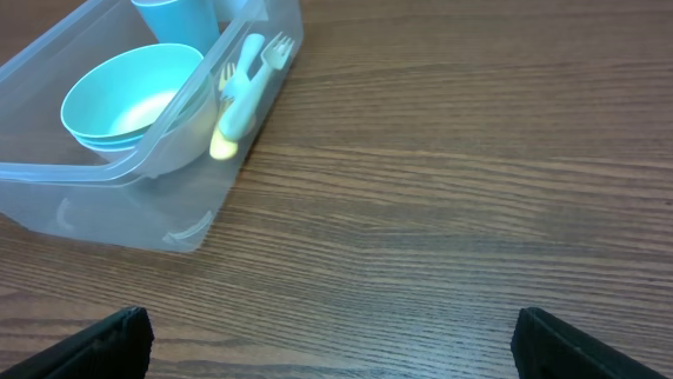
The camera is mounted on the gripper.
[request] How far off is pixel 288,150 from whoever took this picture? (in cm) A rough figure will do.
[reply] Looks like 32 cm.
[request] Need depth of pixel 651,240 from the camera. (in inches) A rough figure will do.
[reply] I'd estimate 9 in.
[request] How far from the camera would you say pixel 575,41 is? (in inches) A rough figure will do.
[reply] It's about 14 in away.
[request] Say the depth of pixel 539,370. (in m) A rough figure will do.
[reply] It's roughly 0.08 m from the lens.
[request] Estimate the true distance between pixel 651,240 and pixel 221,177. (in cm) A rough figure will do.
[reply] Estimated: 28 cm.
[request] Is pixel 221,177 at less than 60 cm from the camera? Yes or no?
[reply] yes
